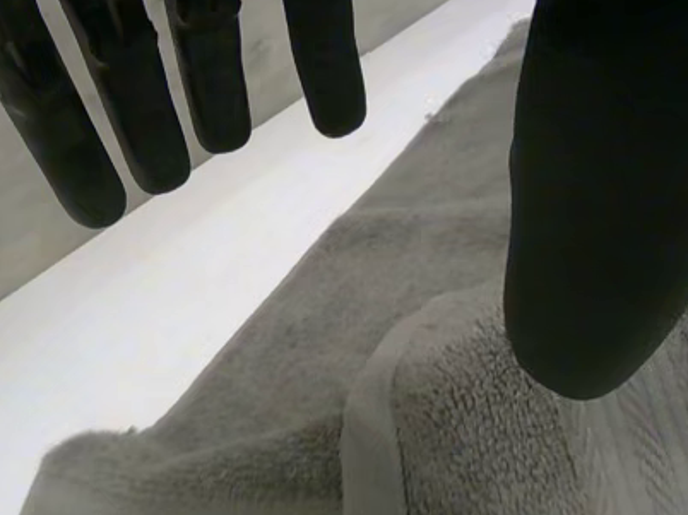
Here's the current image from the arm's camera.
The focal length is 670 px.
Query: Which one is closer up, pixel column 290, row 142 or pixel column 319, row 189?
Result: Pixel column 319, row 189.
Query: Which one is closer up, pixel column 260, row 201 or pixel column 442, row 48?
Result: Pixel column 260, row 201.
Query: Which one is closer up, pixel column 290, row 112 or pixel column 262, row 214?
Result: Pixel column 262, row 214.
